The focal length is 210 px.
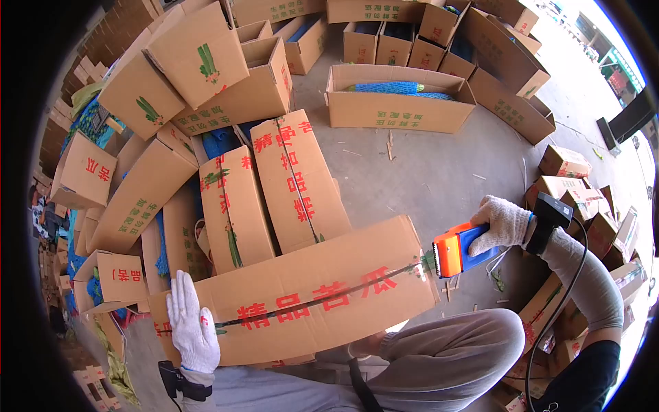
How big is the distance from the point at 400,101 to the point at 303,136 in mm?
395

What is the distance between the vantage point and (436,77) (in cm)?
63.9

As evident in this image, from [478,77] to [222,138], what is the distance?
1.124 meters

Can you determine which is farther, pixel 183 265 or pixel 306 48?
pixel 306 48

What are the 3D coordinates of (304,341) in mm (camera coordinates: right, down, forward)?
(-62, 184, 249)

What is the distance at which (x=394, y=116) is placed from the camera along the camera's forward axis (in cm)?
69.7

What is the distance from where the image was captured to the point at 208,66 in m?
0.264

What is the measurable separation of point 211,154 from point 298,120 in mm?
380

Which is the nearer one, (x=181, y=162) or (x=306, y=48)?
(x=181, y=162)

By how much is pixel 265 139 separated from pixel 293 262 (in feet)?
1.086

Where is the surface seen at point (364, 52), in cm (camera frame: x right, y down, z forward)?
(7.6, -73.5, 77.6)

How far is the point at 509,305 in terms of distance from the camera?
0.587 m

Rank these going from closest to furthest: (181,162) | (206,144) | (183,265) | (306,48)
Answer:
(181,162) → (183,265) → (206,144) → (306,48)

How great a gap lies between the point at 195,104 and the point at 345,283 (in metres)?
0.454

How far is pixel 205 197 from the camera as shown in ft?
1.396

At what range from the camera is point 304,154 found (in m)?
0.462

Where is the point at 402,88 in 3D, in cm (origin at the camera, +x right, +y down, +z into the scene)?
(20.2, -45.1, 67.0)

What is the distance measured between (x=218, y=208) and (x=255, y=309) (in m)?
0.278

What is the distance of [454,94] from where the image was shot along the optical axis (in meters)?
0.690

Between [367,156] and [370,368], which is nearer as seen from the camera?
[370,368]

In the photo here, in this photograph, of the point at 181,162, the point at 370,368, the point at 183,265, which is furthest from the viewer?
the point at 370,368

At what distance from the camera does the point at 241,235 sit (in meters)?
0.405

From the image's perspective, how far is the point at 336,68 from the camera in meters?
0.643
